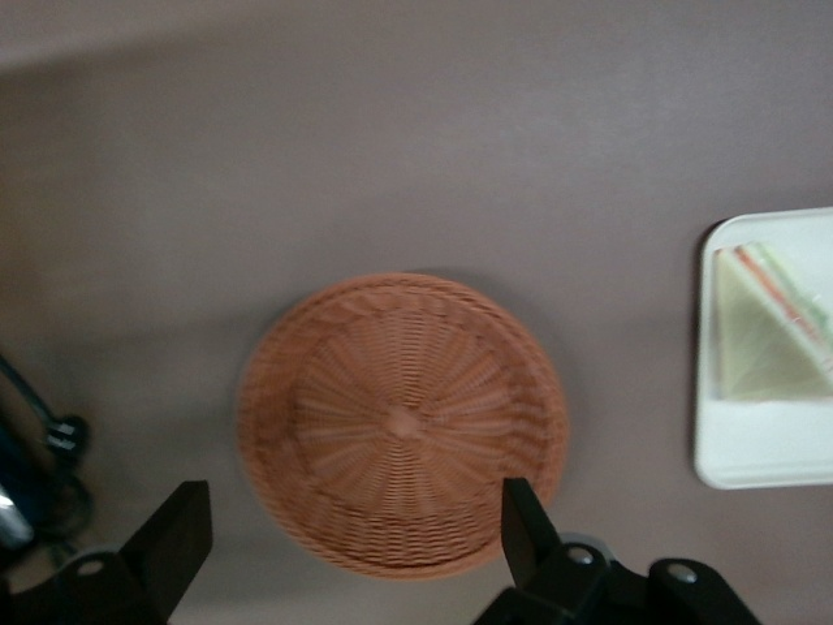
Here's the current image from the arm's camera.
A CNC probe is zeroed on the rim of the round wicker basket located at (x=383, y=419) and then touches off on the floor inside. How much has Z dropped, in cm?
4

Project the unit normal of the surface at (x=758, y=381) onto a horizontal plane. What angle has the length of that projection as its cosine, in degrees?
89

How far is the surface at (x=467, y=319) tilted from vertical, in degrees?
33

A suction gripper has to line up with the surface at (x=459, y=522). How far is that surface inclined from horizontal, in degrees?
36

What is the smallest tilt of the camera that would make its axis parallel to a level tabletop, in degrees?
78

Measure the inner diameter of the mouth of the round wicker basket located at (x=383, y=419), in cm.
27

